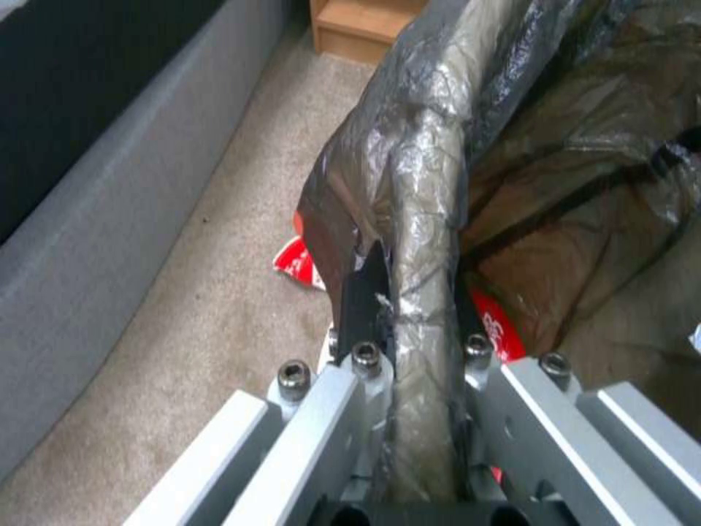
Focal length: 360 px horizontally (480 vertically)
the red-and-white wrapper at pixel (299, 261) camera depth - 55.2 cm.
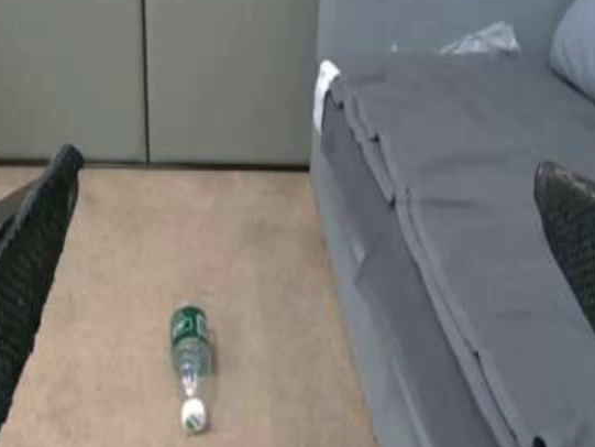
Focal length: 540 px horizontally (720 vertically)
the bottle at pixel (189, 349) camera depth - 75.2 cm.
